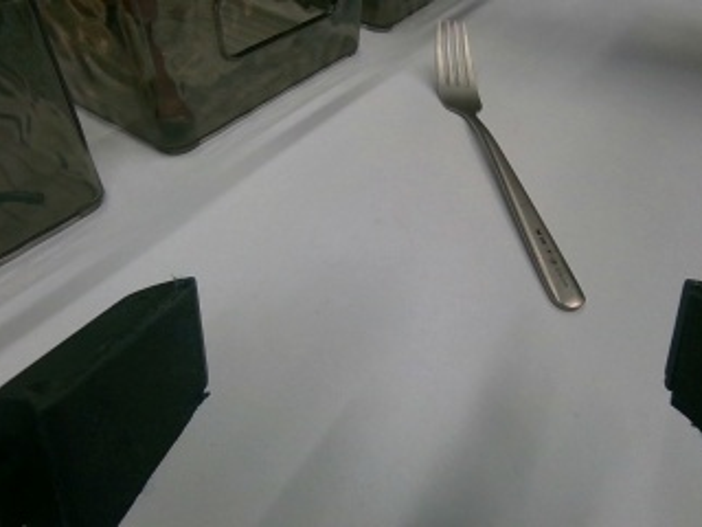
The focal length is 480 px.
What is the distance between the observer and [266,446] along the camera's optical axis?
0.446 ft

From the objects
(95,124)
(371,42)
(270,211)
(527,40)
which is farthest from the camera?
(527,40)

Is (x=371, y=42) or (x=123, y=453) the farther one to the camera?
(x=371, y=42)

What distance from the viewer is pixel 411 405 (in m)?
0.15

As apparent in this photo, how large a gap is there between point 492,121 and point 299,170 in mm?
114

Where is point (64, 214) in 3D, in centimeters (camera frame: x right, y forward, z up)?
(-10.4, 18.3, 1.8)

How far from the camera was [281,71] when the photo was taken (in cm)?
24.6

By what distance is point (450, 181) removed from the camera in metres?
0.22

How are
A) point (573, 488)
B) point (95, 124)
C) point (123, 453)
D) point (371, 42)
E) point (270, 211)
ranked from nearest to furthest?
point (123, 453) < point (573, 488) < point (270, 211) < point (95, 124) < point (371, 42)

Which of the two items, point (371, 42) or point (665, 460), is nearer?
point (665, 460)

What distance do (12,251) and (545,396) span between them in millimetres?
187

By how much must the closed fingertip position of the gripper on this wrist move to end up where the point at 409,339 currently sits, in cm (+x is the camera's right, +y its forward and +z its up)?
(0.0, 5.0, -1.8)

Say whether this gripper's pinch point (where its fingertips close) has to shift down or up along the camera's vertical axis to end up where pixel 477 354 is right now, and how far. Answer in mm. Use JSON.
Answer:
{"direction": "down", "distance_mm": 23}

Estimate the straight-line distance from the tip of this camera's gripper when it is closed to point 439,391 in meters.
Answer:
0.05

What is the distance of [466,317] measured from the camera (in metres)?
0.17

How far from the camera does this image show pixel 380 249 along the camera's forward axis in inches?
7.42

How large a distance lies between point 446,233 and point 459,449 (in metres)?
0.09

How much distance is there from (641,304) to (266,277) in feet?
0.48

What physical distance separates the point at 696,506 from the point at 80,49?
0.897ft

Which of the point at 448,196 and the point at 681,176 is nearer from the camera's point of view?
the point at 448,196

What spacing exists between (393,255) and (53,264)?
4.74 inches

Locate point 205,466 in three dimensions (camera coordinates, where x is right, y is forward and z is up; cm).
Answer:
(-3.9, 13.2, -5.5)

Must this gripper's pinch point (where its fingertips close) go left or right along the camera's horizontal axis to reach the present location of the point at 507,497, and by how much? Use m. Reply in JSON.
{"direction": "right", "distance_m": 0.024}

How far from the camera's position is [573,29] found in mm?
353

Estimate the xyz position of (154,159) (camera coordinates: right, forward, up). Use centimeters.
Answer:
(-8.5, 21.6, 4.6)

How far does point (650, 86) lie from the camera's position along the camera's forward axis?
0.30m

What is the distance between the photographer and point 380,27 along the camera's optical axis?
0.32 m
